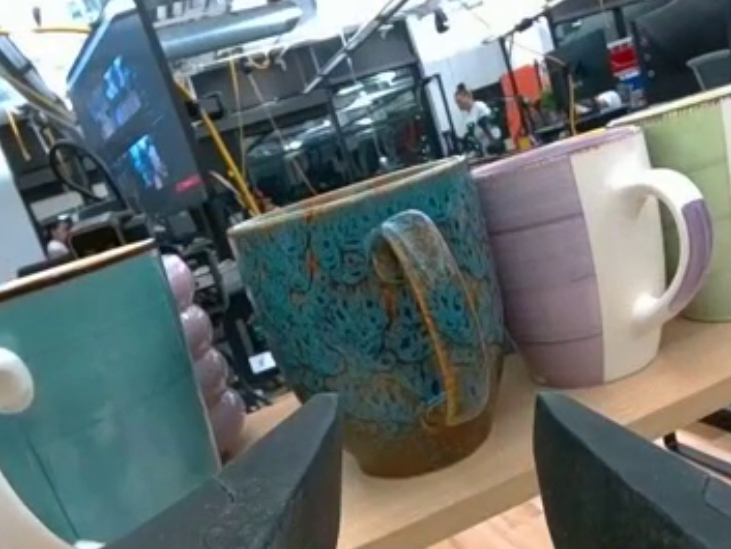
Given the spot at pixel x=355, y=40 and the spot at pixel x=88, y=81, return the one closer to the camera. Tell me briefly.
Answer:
Looks like the spot at pixel x=88, y=81.
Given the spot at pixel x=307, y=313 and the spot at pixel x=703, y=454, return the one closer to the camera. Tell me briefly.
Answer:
Looks like the spot at pixel x=307, y=313.
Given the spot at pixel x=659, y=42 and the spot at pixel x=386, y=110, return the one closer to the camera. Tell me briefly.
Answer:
Looks like the spot at pixel x=659, y=42.
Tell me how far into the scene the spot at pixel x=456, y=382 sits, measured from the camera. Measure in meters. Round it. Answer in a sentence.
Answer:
The camera is 0.2 m from the spot at pixel x=456, y=382.
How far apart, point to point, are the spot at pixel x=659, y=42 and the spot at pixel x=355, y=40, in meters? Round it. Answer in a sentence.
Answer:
It comes to 1.9 m.
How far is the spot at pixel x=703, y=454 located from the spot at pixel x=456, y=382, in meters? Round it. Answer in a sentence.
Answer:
It comes to 0.3 m.
